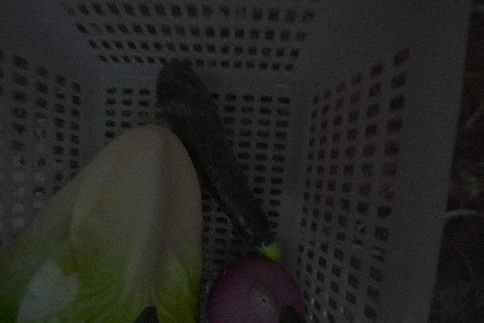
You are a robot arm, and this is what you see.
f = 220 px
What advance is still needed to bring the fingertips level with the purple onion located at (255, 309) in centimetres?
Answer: approx. 4 centimetres
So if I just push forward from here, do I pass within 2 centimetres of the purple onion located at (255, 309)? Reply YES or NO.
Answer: NO
